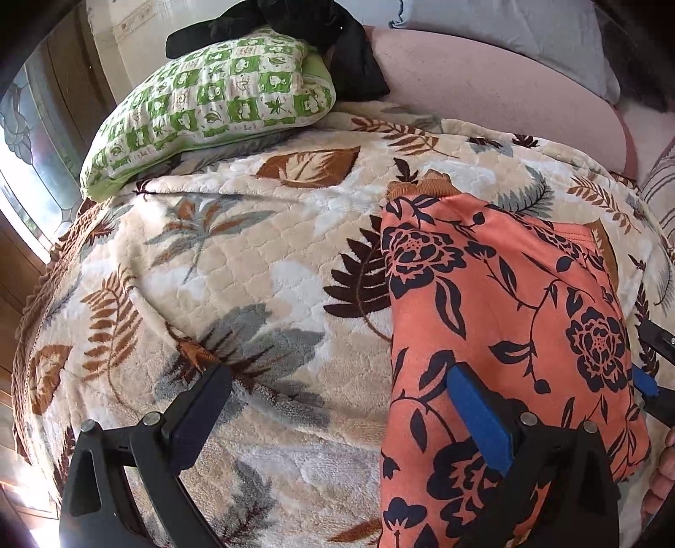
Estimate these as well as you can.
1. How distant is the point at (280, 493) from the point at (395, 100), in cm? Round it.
Around 52 cm, point to point.
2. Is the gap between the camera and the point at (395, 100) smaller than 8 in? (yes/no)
no
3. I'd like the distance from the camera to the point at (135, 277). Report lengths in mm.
Roughly 229 mm from the viewpoint.
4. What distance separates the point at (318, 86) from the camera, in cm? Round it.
Depth: 30 cm.
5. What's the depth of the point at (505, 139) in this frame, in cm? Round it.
The depth is 34 cm.
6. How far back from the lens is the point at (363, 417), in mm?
Roughly 155 mm.
